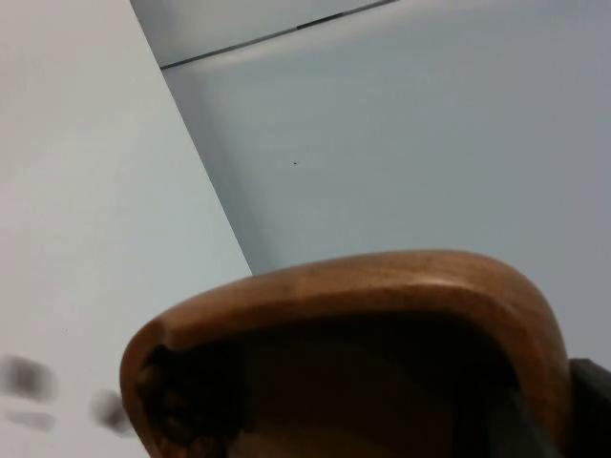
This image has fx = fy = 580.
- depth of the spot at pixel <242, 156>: 55.5 centimeters
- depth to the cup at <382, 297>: 10.9 centimeters
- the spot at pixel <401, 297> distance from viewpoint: 10.8 centimeters
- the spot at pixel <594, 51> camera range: 37.8 centimeters
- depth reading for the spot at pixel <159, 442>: 13.5 centimeters
